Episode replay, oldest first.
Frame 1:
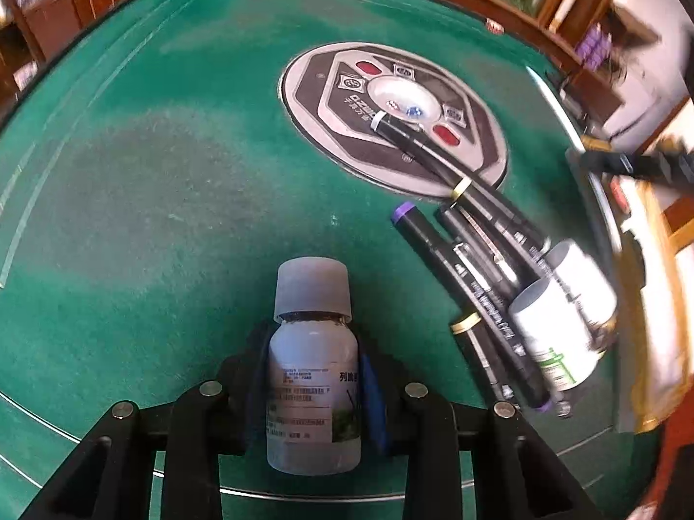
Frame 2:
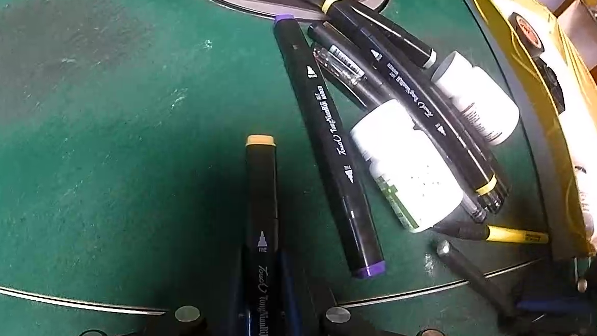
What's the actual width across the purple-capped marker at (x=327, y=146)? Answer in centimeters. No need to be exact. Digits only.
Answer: 2
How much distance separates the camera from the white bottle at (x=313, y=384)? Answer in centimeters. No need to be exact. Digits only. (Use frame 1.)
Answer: 9
